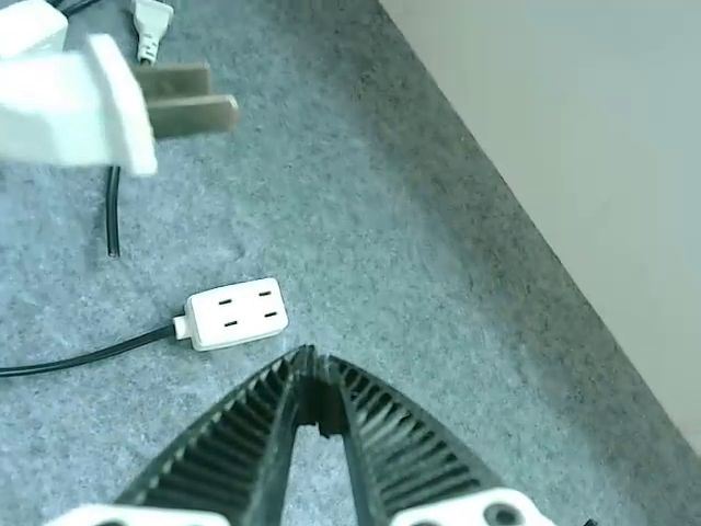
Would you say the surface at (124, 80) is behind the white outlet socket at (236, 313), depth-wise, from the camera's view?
No
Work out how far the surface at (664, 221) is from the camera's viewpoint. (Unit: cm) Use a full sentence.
The camera sees the surface at (664, 221) at a depth of 37.0 centimetres.
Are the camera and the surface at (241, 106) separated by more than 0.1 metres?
Yes
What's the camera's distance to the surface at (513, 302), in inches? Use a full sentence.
Measured from the camera, the surface at (513, 302) is 15.4 inches away.
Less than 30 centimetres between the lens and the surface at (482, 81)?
No
